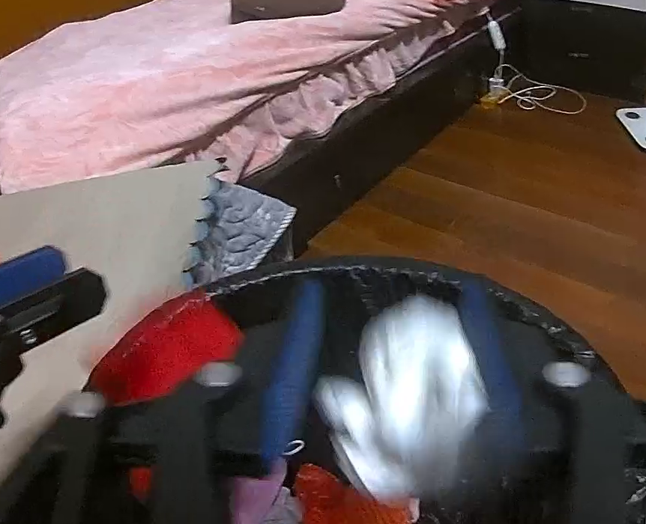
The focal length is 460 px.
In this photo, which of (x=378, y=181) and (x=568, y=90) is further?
(x=568, y=90)

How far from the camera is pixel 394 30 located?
1.105 m

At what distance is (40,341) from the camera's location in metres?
0.132

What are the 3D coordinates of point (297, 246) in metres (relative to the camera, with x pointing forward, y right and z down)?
(1.133, -0.062, -0.037)

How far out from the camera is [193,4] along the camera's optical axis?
60.01 inches

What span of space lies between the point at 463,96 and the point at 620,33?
64.2 centimetres

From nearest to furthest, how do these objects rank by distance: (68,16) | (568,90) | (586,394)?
1. (586,394)
2. (568,90)
3. (68,16)

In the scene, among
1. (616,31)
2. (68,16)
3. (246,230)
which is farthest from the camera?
(68,16)

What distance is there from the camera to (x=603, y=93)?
141.4 centimetres

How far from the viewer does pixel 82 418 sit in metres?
0.078

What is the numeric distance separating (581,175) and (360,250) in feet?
2.175

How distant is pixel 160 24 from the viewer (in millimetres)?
1340

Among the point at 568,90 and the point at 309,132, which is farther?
the point at 568,90

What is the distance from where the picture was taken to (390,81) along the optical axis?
1.160m

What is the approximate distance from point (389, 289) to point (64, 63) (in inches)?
51.84

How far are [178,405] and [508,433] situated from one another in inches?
2.32

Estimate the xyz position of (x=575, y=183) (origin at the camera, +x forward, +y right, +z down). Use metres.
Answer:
(1.115, 0.691, -0.200)

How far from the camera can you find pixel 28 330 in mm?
129

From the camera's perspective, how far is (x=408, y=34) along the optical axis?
46.06 inches

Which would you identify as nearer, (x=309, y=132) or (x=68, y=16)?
(x=309, y=132)

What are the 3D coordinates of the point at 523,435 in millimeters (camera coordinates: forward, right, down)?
(69, 32, 31)

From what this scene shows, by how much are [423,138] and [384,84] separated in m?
0.286

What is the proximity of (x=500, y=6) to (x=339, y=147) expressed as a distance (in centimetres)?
93.9
